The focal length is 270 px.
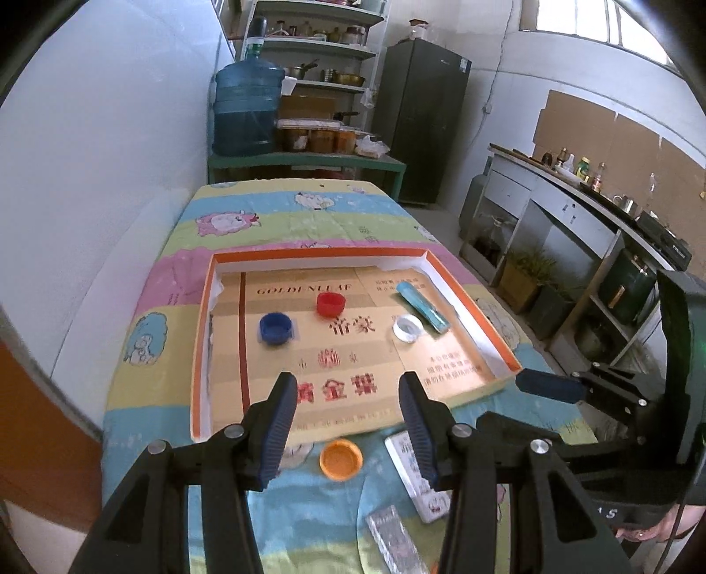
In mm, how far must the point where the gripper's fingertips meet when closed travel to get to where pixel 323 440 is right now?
85

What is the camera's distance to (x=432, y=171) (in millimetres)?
2052

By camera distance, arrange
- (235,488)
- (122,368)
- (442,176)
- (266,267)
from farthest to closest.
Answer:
(442,176) → (266,267) → (122,368) → (235,488)

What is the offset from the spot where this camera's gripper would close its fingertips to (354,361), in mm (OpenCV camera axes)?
(5, 15, 118)

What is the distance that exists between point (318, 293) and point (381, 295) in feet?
0.251

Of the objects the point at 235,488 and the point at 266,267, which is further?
the point at 266,267

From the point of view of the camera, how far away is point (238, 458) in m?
0.067

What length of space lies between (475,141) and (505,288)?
1.416m

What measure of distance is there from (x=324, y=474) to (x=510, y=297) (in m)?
1.421

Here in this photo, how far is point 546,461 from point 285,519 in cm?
16.4

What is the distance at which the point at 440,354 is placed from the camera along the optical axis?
10.74 inches

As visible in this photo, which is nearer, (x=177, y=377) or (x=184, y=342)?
(x=177, y=377)

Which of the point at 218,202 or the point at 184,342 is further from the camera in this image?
the point at 218,202

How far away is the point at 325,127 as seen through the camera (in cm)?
90.7

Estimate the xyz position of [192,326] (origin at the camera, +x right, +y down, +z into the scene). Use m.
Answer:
(-0.164, 0.018, 0.248)

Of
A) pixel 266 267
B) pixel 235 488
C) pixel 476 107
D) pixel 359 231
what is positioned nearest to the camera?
pixel 235 488

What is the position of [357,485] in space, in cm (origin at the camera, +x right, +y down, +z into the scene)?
(0.5, 12.9, 16.7)

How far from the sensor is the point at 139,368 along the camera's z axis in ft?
0.641

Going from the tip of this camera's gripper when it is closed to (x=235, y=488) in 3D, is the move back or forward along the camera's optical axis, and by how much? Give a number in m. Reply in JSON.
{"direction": "back", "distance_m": 0.077}

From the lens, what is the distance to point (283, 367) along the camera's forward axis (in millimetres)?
230

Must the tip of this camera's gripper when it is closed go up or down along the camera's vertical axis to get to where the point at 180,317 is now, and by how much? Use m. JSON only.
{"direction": "up", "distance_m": 0.025}

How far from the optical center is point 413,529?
0.469 ft

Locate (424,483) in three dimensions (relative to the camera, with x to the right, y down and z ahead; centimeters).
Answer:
(5.5, 12.8, 16.3)

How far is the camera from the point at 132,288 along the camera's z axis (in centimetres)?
25.0

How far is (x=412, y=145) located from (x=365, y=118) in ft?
1.405

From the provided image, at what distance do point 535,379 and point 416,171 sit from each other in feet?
7.321

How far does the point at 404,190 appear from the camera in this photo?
2.083m
